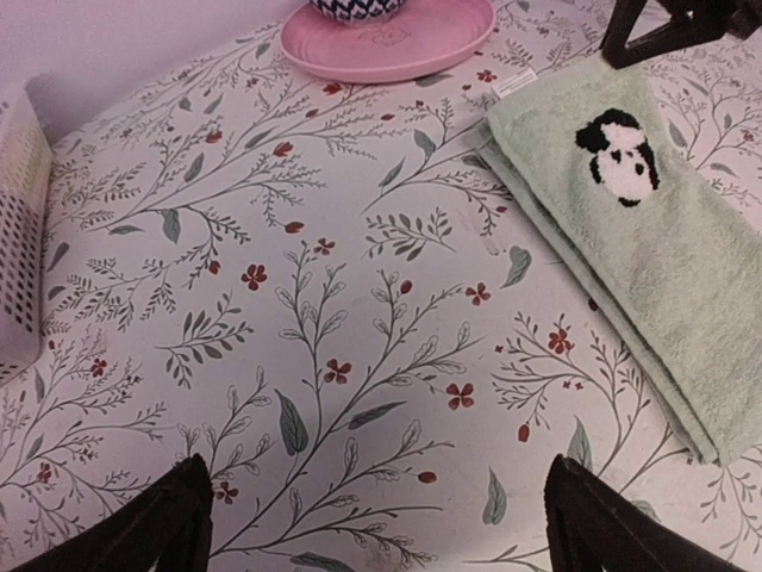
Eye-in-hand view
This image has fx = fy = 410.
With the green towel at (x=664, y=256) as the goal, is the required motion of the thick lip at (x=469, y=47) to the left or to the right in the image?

right

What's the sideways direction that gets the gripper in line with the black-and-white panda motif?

right

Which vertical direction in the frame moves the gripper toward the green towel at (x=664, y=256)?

up

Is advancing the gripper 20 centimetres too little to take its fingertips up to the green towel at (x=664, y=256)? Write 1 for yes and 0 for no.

0

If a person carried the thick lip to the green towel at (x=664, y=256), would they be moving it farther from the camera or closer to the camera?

closer

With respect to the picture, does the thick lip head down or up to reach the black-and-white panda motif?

down

